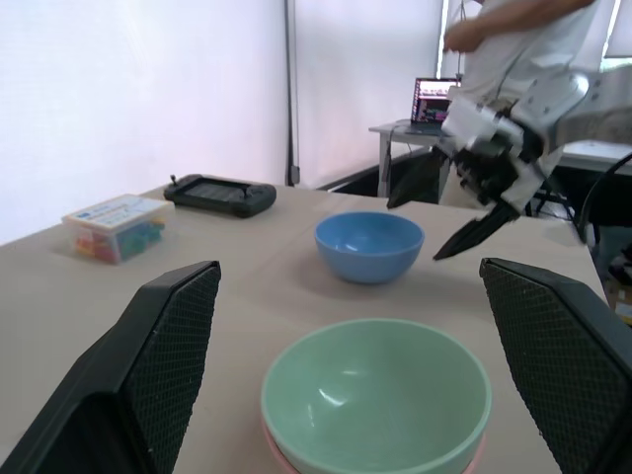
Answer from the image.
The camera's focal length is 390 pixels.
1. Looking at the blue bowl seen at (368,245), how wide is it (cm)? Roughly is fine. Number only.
12
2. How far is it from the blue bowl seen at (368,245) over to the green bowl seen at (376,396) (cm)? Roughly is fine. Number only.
26
